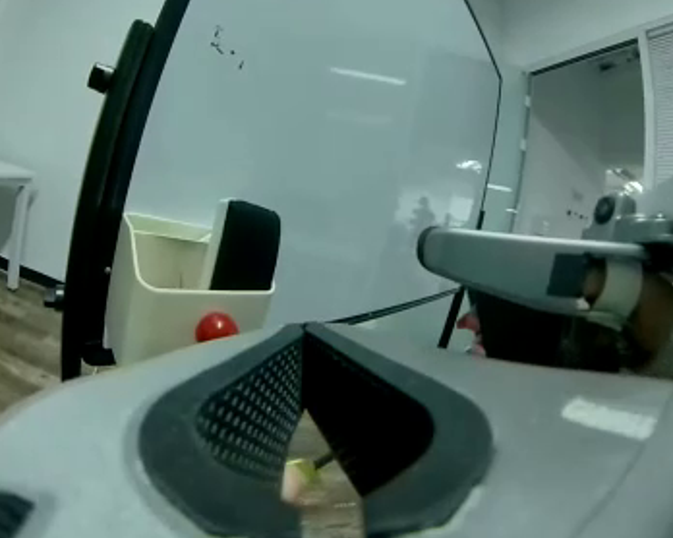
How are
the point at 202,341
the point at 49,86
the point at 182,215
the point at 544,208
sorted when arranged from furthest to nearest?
the point at 544,208 > the point at 49,86 > the point at 182,215 > the point at 202,341

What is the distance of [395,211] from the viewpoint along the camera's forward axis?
1.900 feet

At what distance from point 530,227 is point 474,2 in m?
1.913

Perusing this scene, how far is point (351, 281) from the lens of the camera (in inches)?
21.13

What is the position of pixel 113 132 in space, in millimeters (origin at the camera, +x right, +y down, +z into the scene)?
(-182, -102, 178)

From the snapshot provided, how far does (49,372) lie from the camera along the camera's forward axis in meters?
0.990

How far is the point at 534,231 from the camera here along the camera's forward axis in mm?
2207

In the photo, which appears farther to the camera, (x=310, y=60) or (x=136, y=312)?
(x=310, y=60)

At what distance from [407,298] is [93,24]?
221.0cm

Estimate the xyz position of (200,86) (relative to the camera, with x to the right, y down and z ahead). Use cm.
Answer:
(-13.0, -17.0, 22.2)

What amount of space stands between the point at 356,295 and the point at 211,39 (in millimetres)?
475

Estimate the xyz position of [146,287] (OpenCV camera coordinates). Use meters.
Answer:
(-0.122, 0.018, 0.171)

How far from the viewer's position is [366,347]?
102 millimetres

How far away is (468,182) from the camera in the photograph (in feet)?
3.001

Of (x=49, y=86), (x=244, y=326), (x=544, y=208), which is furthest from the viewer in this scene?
(x=544, y=208)

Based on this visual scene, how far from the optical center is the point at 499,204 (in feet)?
6.516

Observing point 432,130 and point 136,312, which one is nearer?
point 136,312

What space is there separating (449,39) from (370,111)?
1.372 ft

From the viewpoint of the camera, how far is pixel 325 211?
42.1cm

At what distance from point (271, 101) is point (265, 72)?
3.4 cm

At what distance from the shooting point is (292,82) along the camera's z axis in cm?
29.6

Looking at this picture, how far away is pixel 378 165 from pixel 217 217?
338mm

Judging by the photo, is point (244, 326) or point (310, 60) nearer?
point (244, 326)
